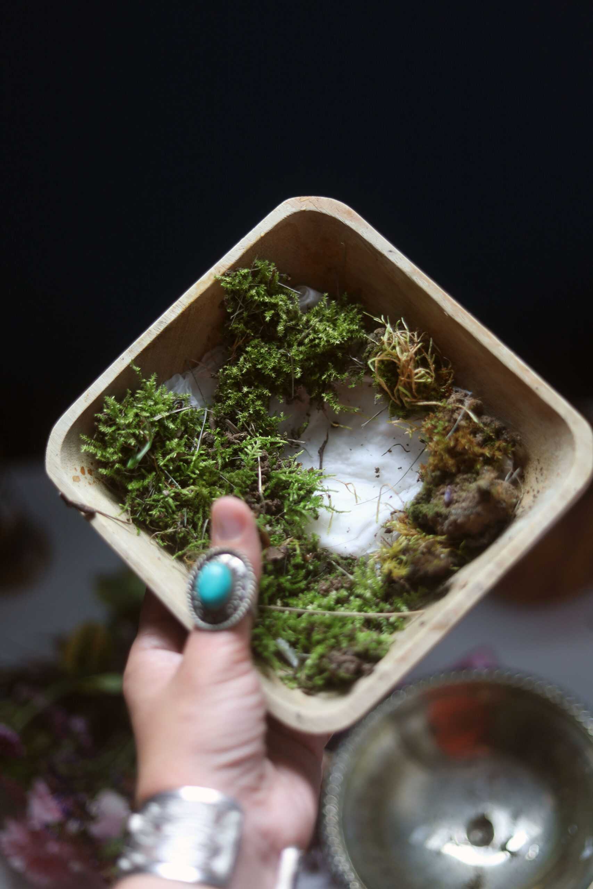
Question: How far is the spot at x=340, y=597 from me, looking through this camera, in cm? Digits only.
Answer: 29.5

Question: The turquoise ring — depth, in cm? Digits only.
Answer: 26.7

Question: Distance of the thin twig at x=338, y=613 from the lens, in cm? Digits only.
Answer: 28.5

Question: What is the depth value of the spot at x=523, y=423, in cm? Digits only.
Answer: 29.9

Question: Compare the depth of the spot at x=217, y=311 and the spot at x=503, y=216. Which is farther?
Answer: spot at x=503, y=216

